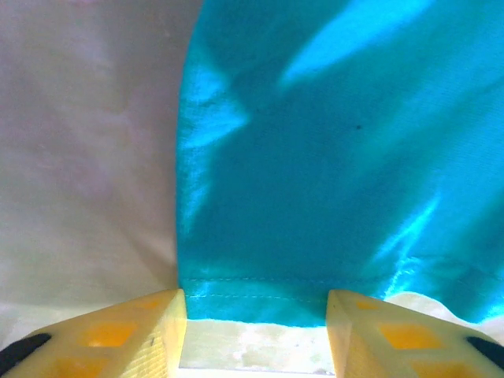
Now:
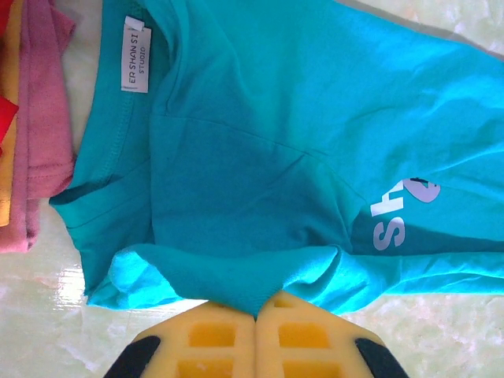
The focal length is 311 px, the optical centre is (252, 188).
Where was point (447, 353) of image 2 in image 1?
out of view
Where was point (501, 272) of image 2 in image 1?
out of view
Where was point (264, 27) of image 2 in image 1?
out of view
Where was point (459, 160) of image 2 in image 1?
out of view
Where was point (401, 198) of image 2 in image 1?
out of view
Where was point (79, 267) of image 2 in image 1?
out of view
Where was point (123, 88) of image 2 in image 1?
out of view
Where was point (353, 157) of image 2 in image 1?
out of view
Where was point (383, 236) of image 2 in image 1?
out of view
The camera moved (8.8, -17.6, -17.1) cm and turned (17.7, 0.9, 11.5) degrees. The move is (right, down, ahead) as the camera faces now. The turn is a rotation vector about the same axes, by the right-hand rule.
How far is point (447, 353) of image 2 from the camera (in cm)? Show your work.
In image 1: out of view, so can't triangulate
Depth ≈ 31.7 cm
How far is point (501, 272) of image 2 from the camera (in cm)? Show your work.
In image 1: out of view, so can't triangulate
Depth ≈ 28.6 cm
